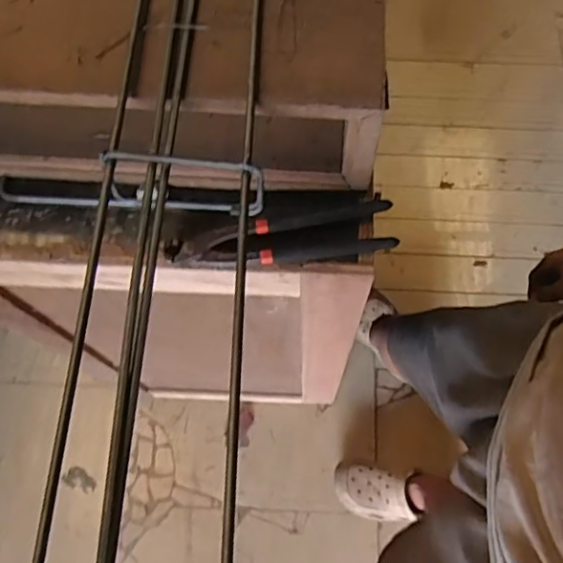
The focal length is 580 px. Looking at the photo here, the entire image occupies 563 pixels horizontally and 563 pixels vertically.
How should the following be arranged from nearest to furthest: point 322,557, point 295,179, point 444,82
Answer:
point 295,179 → point 322,557 → point 444,82

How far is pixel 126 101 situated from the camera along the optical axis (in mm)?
459

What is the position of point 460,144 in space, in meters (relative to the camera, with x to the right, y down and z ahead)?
(0.518, -0.398, 1.654)

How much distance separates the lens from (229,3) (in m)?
0.481

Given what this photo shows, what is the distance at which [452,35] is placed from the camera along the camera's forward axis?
179.4cm

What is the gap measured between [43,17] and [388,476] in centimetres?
110.1

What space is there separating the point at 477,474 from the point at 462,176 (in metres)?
1.219

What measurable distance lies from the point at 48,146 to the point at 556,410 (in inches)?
21.33

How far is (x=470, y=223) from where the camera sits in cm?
158.0

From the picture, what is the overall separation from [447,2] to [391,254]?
0.923m

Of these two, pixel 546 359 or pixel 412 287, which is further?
pixel 412 287

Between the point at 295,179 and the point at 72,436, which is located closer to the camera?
the point at 295,179

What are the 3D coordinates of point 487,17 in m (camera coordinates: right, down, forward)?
(0.671, -0.862, 1.834)

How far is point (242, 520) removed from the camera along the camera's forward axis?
133.0 cm

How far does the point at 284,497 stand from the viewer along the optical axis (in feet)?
4.434

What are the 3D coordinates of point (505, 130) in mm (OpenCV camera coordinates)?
(655, -444, 1668)

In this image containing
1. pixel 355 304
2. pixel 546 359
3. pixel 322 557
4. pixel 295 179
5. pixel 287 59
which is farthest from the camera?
pixel 322 557

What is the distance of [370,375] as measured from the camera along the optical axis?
55.77 inches

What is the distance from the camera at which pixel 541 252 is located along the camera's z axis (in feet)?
5.066

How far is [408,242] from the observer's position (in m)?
1.554

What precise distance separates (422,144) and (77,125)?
1.253m

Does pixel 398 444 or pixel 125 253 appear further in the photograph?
pixel 398 444

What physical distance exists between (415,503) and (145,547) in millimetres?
583
